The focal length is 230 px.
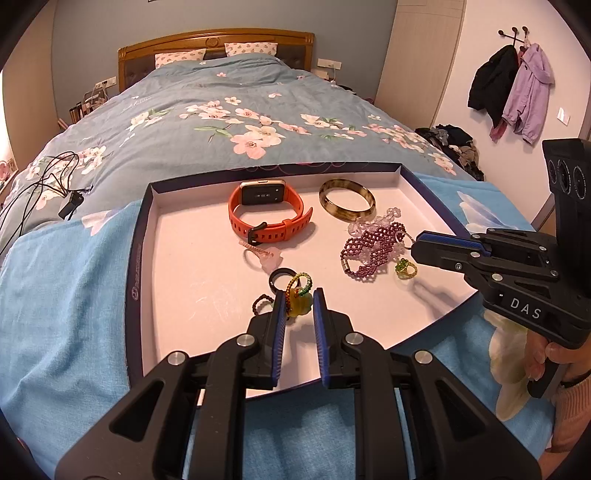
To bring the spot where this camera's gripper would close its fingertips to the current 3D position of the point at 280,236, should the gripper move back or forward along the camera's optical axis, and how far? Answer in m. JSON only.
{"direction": "forward", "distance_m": 0.052}

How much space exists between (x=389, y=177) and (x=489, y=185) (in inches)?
14.39

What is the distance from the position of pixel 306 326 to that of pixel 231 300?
0.175 ft

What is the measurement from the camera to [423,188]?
0.244 metres

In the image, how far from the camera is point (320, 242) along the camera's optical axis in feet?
0.638

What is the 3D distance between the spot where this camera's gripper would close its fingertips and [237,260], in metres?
0.063

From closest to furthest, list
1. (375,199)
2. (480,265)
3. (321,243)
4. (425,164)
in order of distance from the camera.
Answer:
(480,265), (321,243), (375,199), (425,164)

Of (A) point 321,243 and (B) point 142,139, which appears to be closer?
(A) point 321,243

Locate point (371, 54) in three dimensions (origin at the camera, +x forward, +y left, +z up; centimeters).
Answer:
(173.0, -77.6, 194.6)

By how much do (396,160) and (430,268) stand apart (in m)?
0.442

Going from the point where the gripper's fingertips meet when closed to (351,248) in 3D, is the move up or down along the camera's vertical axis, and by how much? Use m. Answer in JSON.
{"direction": "up", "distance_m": 0.026}

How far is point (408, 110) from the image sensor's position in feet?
5.753

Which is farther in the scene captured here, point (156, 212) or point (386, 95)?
point (386, 95)

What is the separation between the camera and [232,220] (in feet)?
0.594

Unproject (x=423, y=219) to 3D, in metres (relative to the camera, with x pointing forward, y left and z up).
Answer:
(0.243, -0.150, 0.023)

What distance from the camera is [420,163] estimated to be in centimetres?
57.0

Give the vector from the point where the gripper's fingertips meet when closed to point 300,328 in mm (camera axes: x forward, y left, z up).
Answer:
(11, -2, -24)

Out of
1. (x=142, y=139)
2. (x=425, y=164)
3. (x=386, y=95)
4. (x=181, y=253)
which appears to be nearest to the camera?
(x=181, y=253)

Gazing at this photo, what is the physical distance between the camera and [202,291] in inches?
5.82

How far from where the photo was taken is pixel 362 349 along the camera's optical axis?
72 mm

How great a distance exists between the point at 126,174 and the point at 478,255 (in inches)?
19.16

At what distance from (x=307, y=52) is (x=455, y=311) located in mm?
2241

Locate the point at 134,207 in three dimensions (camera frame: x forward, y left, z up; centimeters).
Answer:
(18.7, 16.7, 3.1)

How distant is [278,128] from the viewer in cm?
51.2

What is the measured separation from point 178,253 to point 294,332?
109 mm

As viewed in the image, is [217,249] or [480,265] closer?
[480,265]

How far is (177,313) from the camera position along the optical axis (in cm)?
13.3
